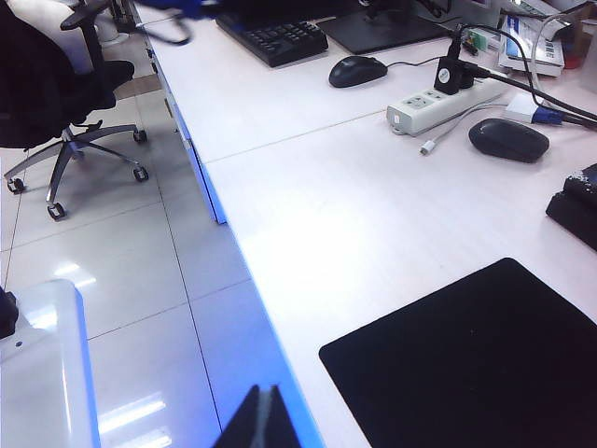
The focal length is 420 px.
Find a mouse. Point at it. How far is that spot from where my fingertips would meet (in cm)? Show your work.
Where the fingertips would meet: at (264, 387), depth: about 9.6 cm
Mouse: at (508, 139), depth: about 54.4 cm
Ahead = object depth - fingertip depth = 54.4 - 9.6 = 44.8 cm
Right of the fingertips: about 27.0 cm
Down from the fingertips: about -14.3 cm
Distance = sqrt(ahead^2 + right^2 + down^2) = sqrt(44.8^2 + 27.0^2 + (-14.3)^2) = 54.2 cm
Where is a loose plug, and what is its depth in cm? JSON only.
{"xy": [431, 146], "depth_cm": 58.5}
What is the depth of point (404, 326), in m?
0.382
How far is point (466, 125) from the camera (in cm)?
62.8
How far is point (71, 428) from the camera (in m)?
0.361
